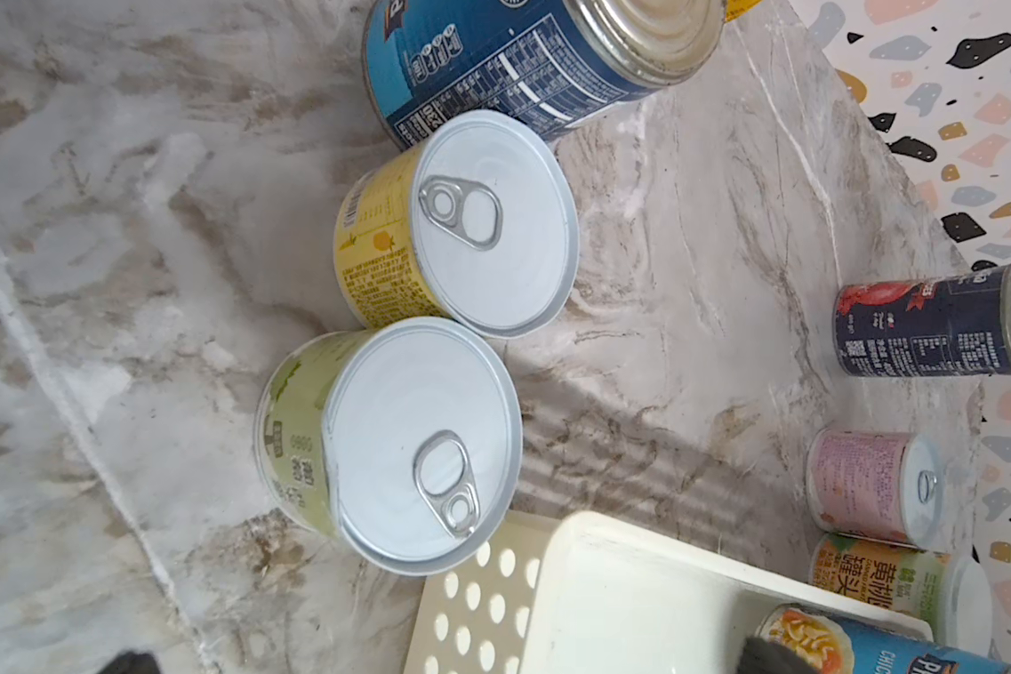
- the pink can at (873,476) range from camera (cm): 41.5
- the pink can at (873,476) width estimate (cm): 9.5
